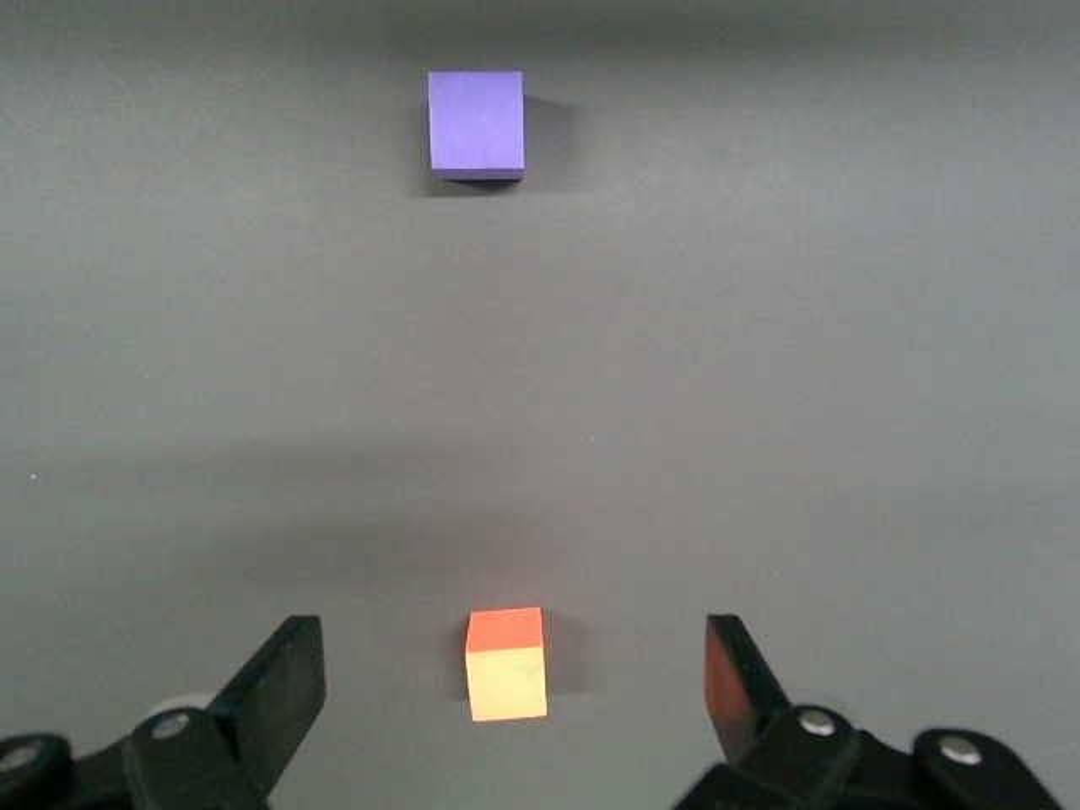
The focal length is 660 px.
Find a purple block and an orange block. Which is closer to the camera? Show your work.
Purple block: pixel (475, 108), depth ≈ 42.5 cm
Orange block: pixel (503, 645), depth ≈ 51.8 cm
Compare the depths: 42.5 < 51.8
Answer: purple block
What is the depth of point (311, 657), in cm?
14.8
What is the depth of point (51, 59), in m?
0.461
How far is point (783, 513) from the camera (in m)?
0.554
